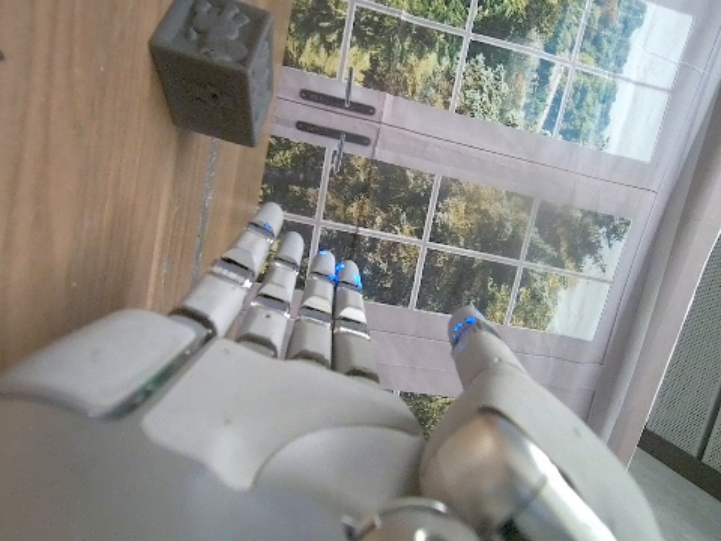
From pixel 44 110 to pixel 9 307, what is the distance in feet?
0.224

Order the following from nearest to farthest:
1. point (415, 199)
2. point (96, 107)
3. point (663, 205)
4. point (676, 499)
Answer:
point (96, 107) → point (415, 199) → point (663, 205) → point (676, 499)

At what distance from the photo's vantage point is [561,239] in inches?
25.70

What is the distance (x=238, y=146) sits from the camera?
387 mm

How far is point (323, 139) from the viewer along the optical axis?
573 mm

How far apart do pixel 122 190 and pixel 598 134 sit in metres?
0.745

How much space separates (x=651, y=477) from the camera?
3.636ft

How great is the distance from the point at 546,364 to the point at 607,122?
43.9 centimetres

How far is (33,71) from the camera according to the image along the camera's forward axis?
0.118 m

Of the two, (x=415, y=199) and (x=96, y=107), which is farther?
(x=415, y=199)

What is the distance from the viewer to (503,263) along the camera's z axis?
647 millimetres

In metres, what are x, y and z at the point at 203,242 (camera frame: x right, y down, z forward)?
(-0.154, -0.025, 0.330)

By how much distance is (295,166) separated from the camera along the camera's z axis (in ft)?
1.881

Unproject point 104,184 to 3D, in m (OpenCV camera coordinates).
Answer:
(-0.126, -0.039, 0.166)

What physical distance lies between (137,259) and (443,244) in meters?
0.511

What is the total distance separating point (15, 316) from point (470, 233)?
24.06 inches

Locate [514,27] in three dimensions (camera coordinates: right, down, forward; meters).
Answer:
(0.262, -0.381, 0.587)

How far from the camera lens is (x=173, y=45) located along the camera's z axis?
0.608 ft

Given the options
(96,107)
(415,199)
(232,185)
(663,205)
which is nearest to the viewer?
(96,107)

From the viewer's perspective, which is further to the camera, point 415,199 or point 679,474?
point 679,474

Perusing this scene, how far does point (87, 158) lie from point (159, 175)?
0.231 feet

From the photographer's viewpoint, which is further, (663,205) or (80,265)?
(663,205)

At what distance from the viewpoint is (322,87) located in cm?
56.3
